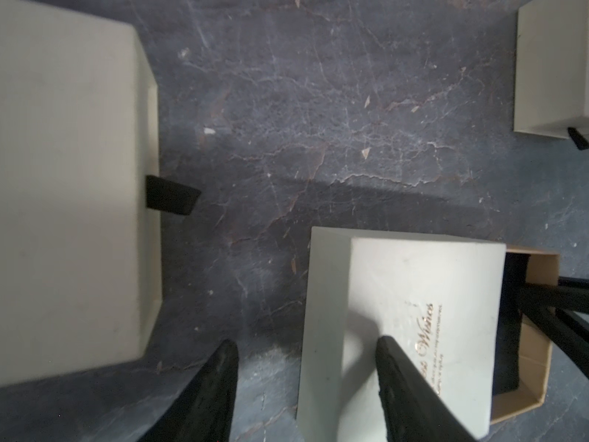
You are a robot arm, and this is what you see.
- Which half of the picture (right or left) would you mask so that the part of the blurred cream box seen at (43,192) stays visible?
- Right
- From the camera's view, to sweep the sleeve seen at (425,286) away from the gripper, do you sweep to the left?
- No
